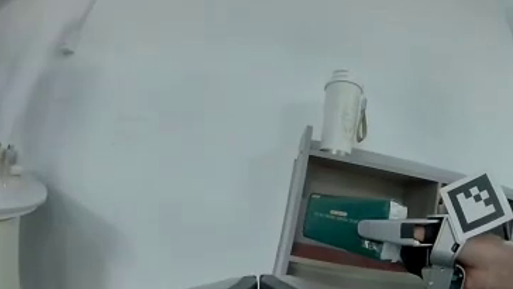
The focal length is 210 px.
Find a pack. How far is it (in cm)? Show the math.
Location: (344, 224)
Edges: (340, 249), (350, 196)
Apparent span = sqrt((350 - 340)^2 + (249 - 196)^2) = 54 px
Actual span ≈ 8.3 cm
Depth = focal length * actual span / apparent span = 210 * 8.3 / 54 = 32.3 cm
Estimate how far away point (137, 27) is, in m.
0.639
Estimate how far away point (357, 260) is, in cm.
41.4
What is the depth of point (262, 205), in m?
0.546
